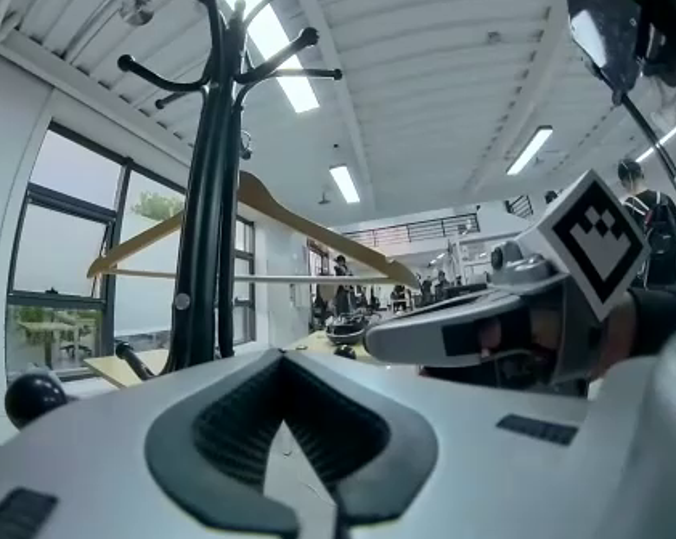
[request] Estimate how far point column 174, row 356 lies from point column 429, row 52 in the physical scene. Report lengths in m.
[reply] 2.464 m.
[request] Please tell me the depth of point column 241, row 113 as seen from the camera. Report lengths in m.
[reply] 0.241 m.
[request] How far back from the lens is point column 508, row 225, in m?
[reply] 4.007 m.
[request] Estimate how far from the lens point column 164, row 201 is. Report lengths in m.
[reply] 2.286 m.
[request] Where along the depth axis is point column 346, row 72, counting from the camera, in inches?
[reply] 66.4 in.
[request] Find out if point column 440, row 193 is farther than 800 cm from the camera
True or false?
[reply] False.
